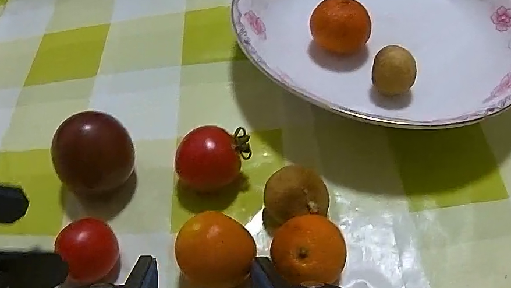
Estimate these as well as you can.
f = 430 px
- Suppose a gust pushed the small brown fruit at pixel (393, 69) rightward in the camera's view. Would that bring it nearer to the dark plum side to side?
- No.
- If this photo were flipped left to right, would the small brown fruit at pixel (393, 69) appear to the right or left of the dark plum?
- Left.
